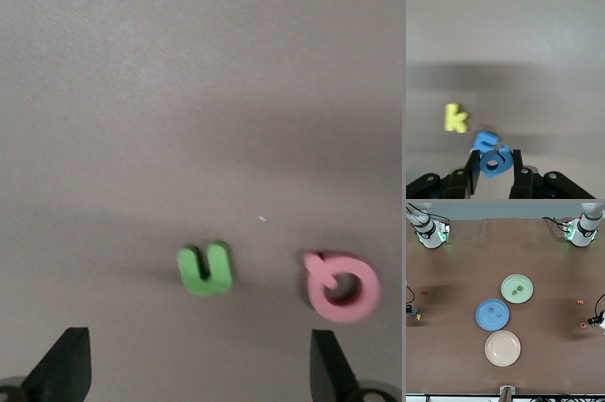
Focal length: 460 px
**Question:** How far is the green letter at (205, 284) from my fingertips? Use inches. No need to be exact.
**Answer:** 2 in

